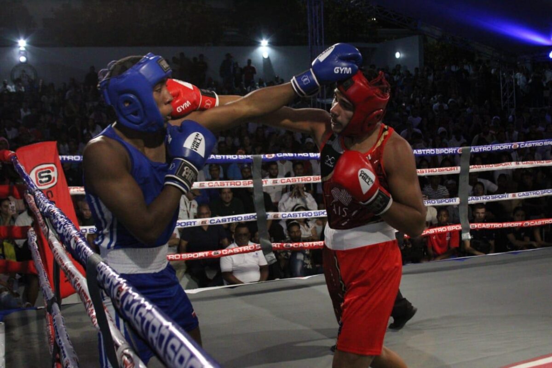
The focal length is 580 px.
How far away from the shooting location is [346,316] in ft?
6.69

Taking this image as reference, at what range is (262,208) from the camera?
434 cm

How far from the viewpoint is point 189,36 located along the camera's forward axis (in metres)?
14.5

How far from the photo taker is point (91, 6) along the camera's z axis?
46.8 feet

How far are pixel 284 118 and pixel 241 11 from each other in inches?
581

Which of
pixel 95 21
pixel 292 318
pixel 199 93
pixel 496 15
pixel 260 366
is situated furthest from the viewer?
pixel 95 21

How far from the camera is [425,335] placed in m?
3.17

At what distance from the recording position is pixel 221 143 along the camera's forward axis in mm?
7816

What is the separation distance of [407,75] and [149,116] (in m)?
13.2

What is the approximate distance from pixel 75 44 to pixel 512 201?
11.1 metres

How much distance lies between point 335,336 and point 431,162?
182 inches

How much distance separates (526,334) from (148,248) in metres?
2.26

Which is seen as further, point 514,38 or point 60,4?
point 60,4

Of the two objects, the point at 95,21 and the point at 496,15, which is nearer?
the point at 496,15

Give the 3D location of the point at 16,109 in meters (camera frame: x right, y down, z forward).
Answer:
(-4.73, -1.36, 10.50)

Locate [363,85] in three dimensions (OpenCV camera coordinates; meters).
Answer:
(0.31, -0.36, 2.08)

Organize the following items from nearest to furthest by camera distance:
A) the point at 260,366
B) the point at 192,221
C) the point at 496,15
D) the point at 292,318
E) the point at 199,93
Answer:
the point at 199,93, the point at 260,366, the point at 292,318, the point at 192,221, the point at 496,15

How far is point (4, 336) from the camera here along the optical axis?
319cm

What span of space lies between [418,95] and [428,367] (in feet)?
36.5

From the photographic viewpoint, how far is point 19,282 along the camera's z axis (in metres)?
5.48

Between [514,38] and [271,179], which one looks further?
[514,38]

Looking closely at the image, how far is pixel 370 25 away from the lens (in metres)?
17.4

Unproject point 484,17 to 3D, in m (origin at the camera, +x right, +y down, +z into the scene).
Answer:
(3.68, -2.94, 10.16)
